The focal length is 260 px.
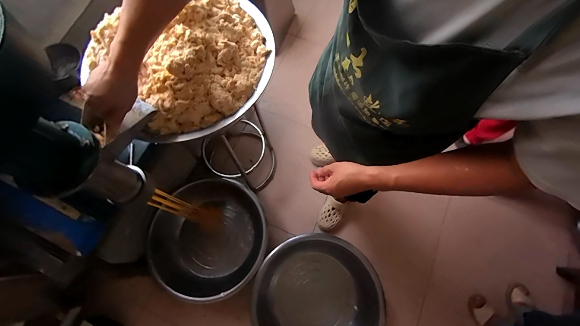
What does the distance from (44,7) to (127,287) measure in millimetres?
1157

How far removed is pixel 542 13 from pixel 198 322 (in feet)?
4.860

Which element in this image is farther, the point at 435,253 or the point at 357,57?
the point at 435,253

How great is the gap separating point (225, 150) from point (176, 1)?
97.0 cm

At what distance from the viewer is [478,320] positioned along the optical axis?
3.678ft

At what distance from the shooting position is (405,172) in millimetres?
450

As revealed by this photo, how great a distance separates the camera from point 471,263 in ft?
3.981

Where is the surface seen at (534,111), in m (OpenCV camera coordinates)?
(0.216, -0.046, 0.225)

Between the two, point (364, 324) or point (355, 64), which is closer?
point (355, 64)

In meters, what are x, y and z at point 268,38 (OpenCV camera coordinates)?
(-0.054, -0.310, 0.637)

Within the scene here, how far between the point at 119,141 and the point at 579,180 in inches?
27.78

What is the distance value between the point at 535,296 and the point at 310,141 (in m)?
1.252

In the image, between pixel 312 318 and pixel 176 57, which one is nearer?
pixel 176 57

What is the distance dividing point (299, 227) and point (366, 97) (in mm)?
994

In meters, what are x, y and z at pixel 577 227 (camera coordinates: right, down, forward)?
(1.380, 0.309, 1.226)

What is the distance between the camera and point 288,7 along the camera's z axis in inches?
63.16

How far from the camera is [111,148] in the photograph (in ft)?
1.721

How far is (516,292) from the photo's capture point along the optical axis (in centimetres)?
115.1

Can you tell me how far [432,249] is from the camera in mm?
1223

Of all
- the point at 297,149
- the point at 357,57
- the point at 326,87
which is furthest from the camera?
the point at 297,149

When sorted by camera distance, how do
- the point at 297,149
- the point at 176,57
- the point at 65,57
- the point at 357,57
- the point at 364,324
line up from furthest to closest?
the point at 297,149, the point at 364,324, the point at 65,57, the point at 176,57, the point at 357,57

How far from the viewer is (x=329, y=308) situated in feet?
3.900

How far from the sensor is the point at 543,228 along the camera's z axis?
1.226 meters
